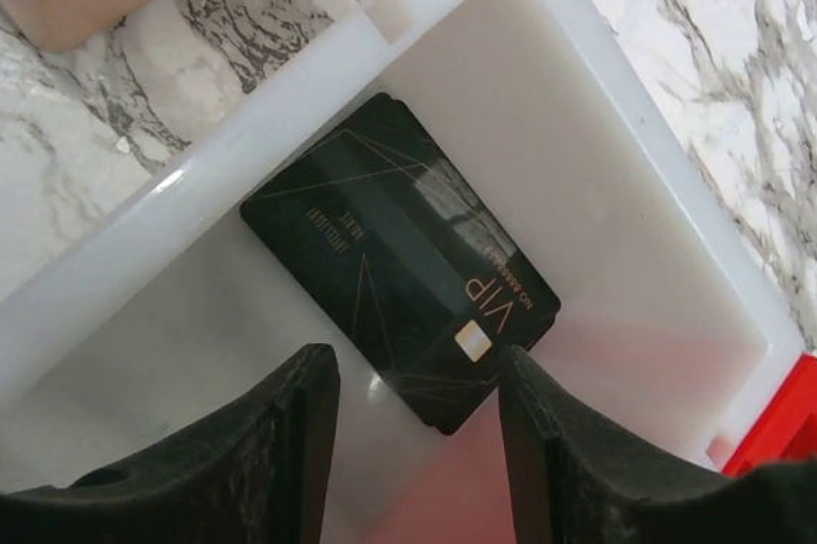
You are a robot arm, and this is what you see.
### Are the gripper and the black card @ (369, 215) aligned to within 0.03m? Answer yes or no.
Yes

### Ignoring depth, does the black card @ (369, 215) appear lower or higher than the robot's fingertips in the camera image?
In the camera image, the black card @ (369, 215) appears higher than the robot's fingertips.

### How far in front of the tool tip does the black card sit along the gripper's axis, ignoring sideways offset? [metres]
0.045m along the approach axis.

